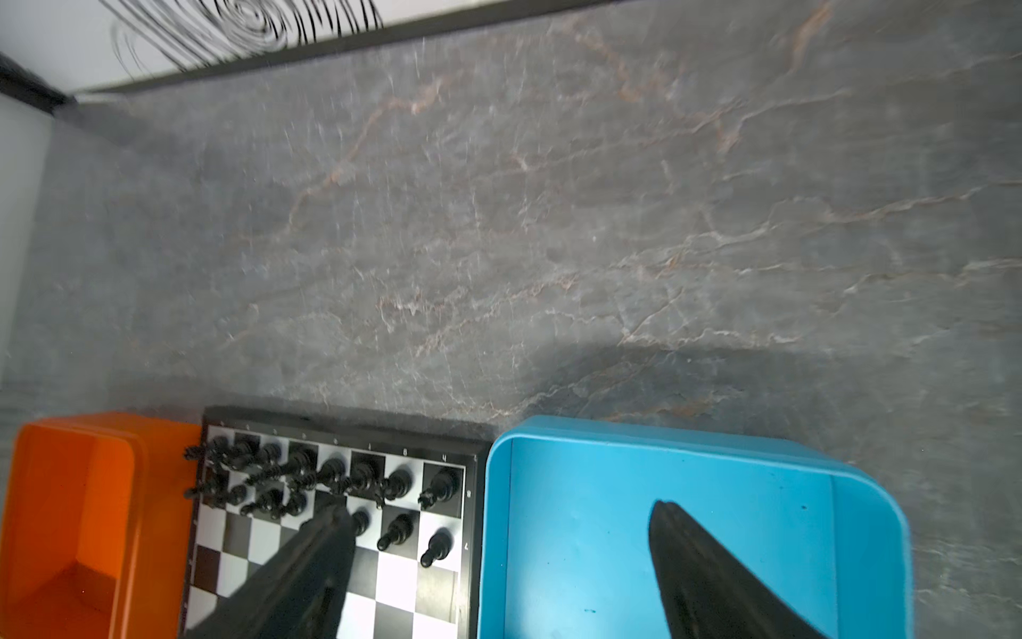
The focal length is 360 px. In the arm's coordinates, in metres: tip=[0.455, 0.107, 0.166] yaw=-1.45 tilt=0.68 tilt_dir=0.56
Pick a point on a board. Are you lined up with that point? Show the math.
Board: at (406, 600)
Going straight down, the gripper lands at: (557, 445)
Offset right in the picture ≈ -0.114 m
Offset up in the picture ≈ -0.111 m
Picture right, in the arm's axes = (cos(yaw), sin(yaw)) = (cos(-1.45), sin(-1.45)) = (0.121, -0.993)
Picture up, in the arm's axes = (-sin(yaw), cos(yaw)) = (0.993, 0.121)
Move = offset right * picture right + offset up * picture up = -0.114 * (0.121, -0.993) + (-0.111) * (0.993, 0.121) = (-0.124, 0.100) m
Target = tip + move = (0.455, 0.107) + (-0.124, 0.100) = (0.331, 0.207) m
Distance to move = sqrt((-0.124)^2 + 0.100^2) = 0.159 m
Lined up (within 0.02 m)? 0.159 >= 0.02, so no
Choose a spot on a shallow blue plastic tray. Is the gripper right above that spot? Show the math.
Shallow blue plastic tray: at (804, 517)
Going straight down, the gripper lands at: (557, 445)
Offset right in the picture ≈ 0.126 m
Offset up in the picture ≈ -0.038 m
Picture right, in the arm's axes = (cos(yaw), sin(yaw)) = (cos(-1.45), sin(-1.45)) = (0.121, -0.993)
Picture up, in the arm's axes = (-sin(yaw), cos(yaw)) = (0.993, 0.121)
Move = offset right * picture right + offset up * picture up = 0.126 * (0.121, -0.993) + (-0.038) * (0.993, 0.121) = (-0.022, -0.130) m
Target = tip + move = (0.455, 0.107) + (-0.022, -0.130) = (0.433, -0.023) m
Distance to move = sqrt((-0.022)^2 + (-0.130)^2) = 0.132 m
Lined up (within 0.02 m)? 0.132 >= 0.02, so no
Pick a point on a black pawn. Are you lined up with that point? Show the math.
Black pawn: at (442, 542)
Going straight down, the gripper lands at: (557, 445)
Offset right in the picture ≈ -0.085 m
Offset up in the picture ≈ -0.070 m
Picture right, in the arm's axes = (cos(yaw), sin(yaw)) = (cos(-1.45), sin(-1.45)) = (0.121, -0.993)
Picture up, in the arm's axes = (-sin(yaw), cos(yaw)) = (0.993, 0.121)
Move = offset right * picture right + offset up * picture up = -0.085 * (0.121, -0.993) + (-0.070) * (0.993, 0.121) = (-0.080, 0.076) m
Target = tip + move = (0.455, 0.107) + (-0.080, 0.076) = (0.375, 0.183) m
Distance to move = sqrt((-0.080)^2 + 0.076^2) = 0.110 m
Lined up (within 0.02 m)? 0.110 >= 0.02, so no
